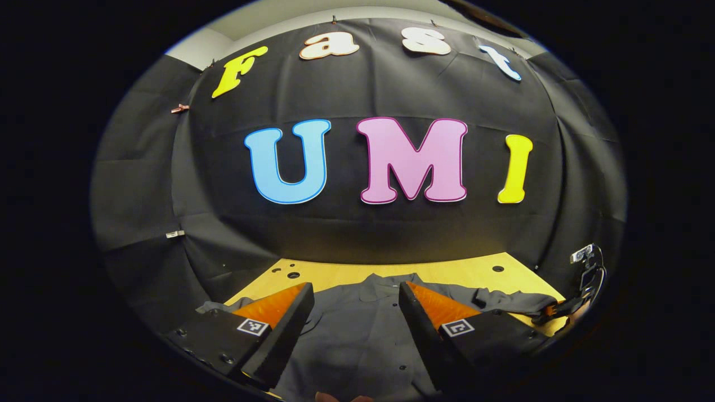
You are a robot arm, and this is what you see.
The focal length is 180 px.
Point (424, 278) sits 574mm from the camera.
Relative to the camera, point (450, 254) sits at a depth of 623mm.
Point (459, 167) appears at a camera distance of 503mm.
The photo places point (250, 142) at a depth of 558mm.
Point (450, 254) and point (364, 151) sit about 551mm from each other.
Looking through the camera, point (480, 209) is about 538mm away.
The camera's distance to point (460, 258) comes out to 623mm.
